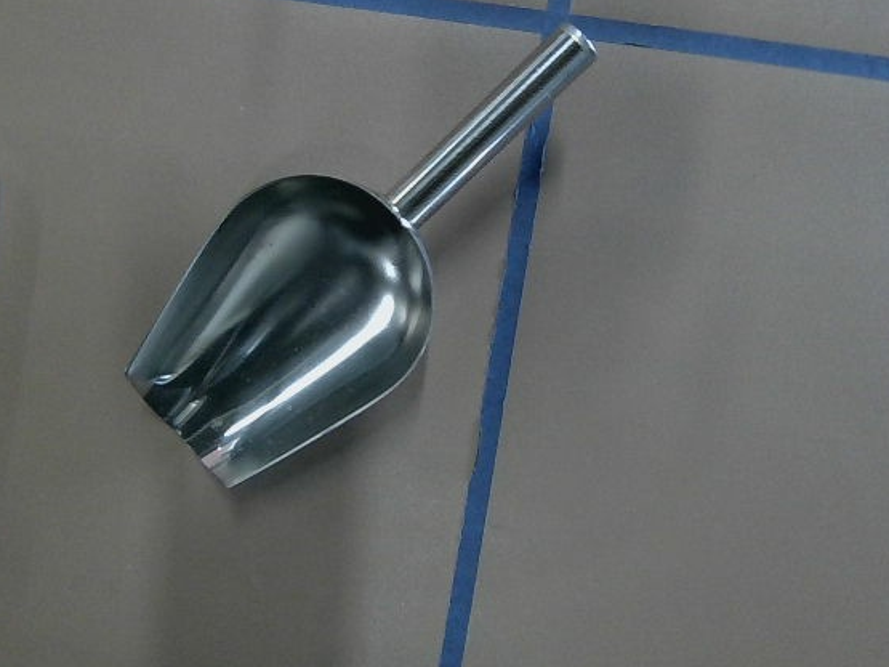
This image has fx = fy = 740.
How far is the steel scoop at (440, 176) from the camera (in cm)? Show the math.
True size ≈ 21.8 cm
Edge pixels: (174, 429), (585, 40)
Size in pixels = √((585 − 174)² + (429 − 40)²) = 566 px
Depth = focal length × true size / size in pixels = 740 × 21.8 / 566 = 28.5 cm
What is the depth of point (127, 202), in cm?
31.5
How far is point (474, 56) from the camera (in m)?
0.307
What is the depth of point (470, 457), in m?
0.317
